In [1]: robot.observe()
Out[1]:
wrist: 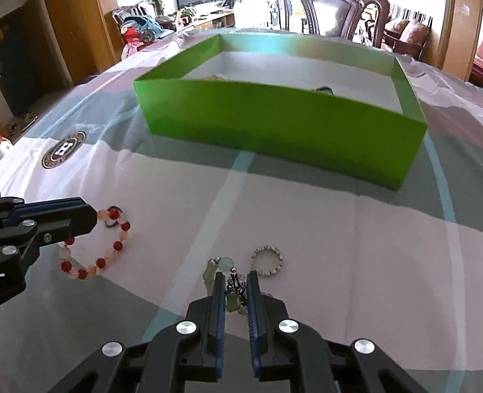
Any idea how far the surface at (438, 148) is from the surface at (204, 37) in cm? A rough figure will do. 67 centimeters.
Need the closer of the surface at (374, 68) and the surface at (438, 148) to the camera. The surface at (438, 148).
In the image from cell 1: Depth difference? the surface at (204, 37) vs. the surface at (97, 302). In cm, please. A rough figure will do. 47 centimeters.
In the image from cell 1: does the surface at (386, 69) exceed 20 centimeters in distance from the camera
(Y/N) Y.
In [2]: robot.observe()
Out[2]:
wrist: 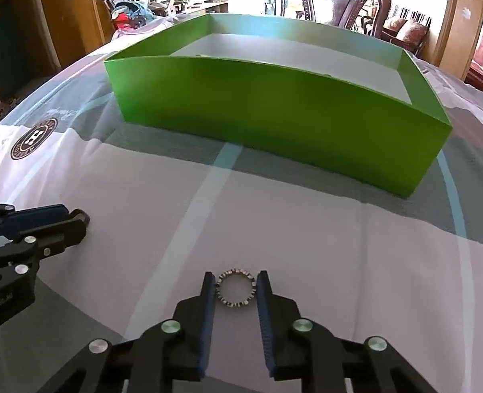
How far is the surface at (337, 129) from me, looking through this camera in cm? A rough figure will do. 15 centimeters.
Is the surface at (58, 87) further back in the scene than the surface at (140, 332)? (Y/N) Y.
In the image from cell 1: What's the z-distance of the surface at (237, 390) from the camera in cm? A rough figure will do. 11 centimeters.
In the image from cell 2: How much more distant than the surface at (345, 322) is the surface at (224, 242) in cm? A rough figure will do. 3 centimeters.
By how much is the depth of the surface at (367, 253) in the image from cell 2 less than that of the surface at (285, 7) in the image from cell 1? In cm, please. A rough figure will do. 64 centimeters.
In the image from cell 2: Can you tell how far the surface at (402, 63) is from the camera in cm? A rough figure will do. 22 centimeters.
